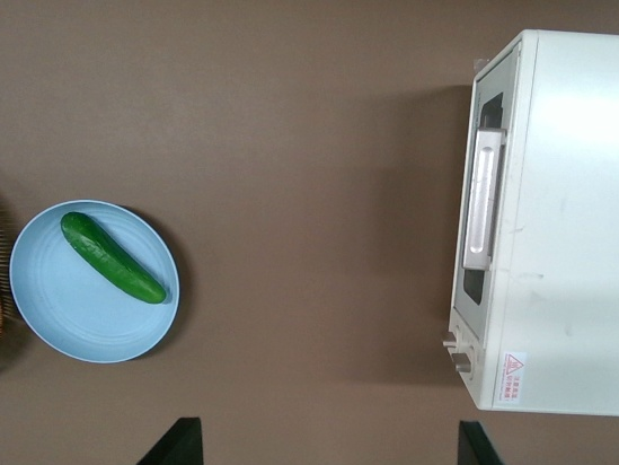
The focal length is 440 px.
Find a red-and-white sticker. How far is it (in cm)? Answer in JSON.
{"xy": [512, 379], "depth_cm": 43.1}
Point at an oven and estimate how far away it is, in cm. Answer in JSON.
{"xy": [599, 225], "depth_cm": 40.1}
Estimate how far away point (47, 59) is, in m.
0.550
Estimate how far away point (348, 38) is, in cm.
55.6
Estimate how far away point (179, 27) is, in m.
0.548
